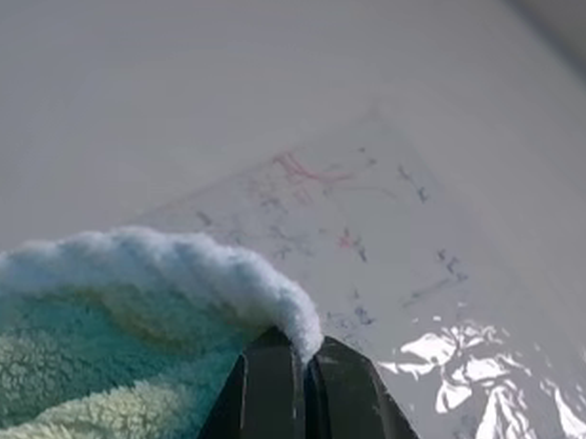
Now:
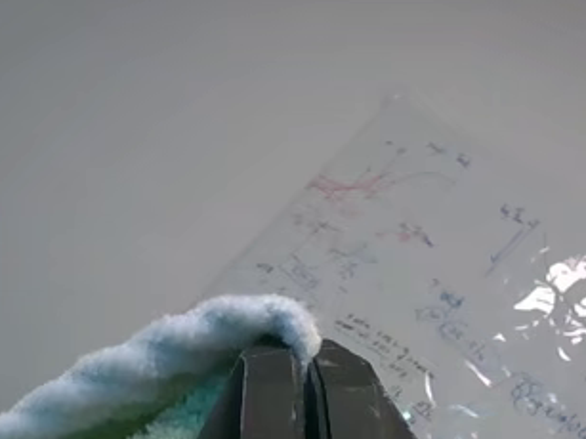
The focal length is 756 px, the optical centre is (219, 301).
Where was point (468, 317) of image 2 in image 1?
[372, 338]
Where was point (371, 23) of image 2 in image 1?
[389, 32]
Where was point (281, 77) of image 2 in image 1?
[288, 46]
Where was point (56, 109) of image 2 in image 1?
out of view
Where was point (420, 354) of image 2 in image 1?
hidden
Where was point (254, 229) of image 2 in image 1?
[208, 179]
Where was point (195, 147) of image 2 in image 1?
[181, 78]
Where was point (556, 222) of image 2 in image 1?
[481, 284]
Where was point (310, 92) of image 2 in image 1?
[309, 72]
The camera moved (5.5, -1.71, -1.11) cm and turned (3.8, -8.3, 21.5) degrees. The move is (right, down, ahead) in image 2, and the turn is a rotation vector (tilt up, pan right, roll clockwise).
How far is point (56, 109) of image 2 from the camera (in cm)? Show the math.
In image 1: out of view, so can't triangulate
Estimated depth ≈ 203.1 cm
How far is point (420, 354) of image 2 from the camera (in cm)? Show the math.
In image 1: hidden, so can't triangulate
Estimated depth ≈ 138.8 cm
